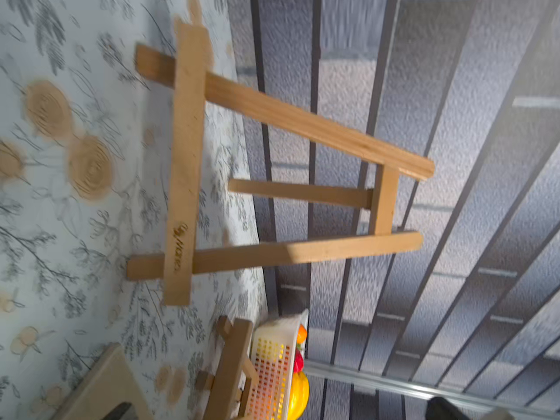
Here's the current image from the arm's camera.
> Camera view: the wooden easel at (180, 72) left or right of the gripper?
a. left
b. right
a
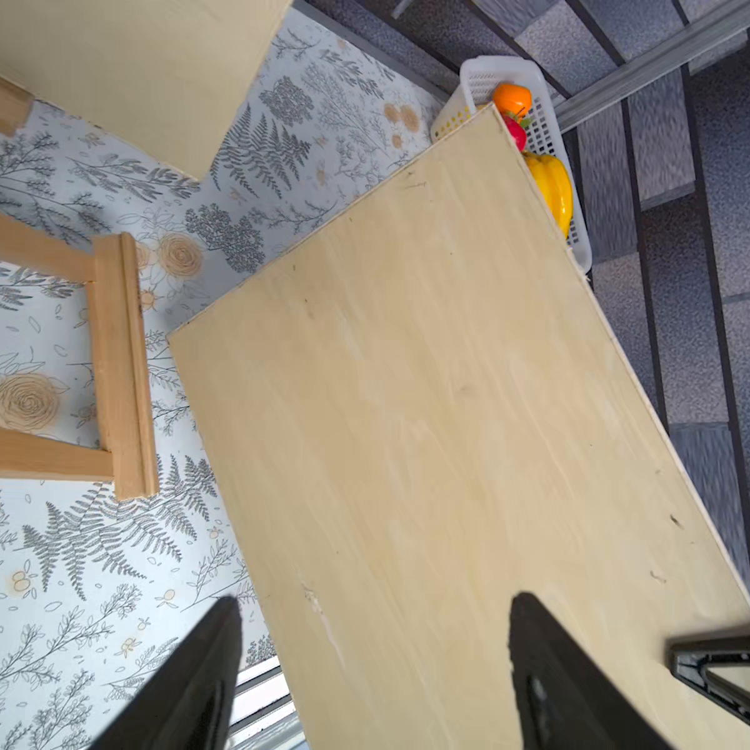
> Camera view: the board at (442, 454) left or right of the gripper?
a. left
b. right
b
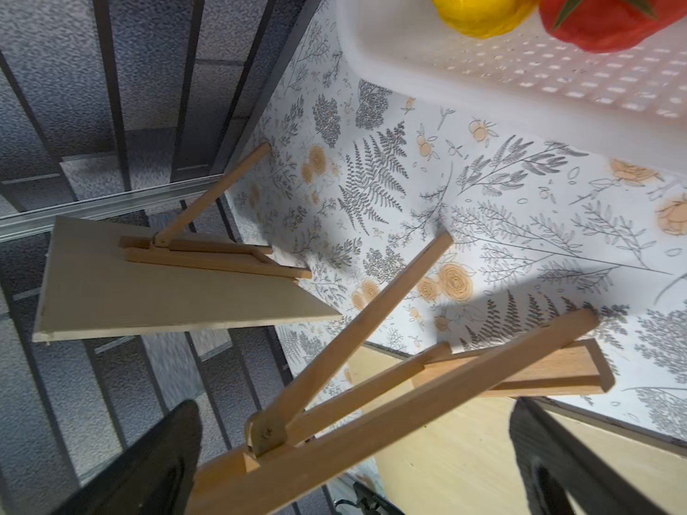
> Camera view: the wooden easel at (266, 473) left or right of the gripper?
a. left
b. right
a
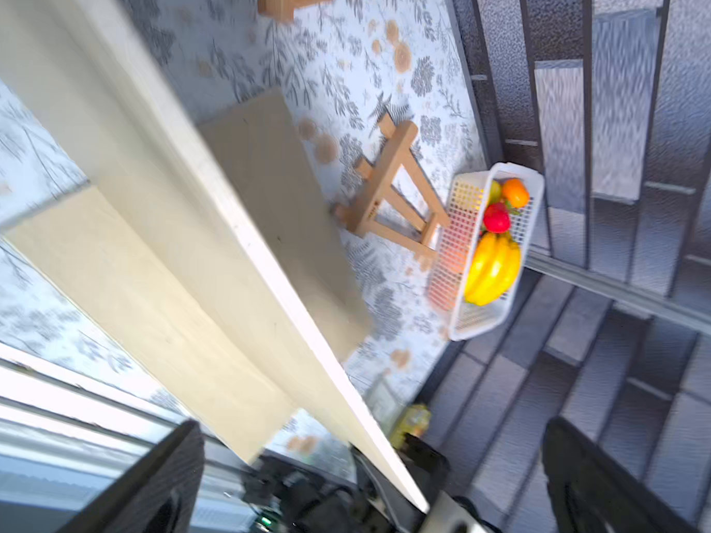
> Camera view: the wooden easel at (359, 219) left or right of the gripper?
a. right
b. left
b
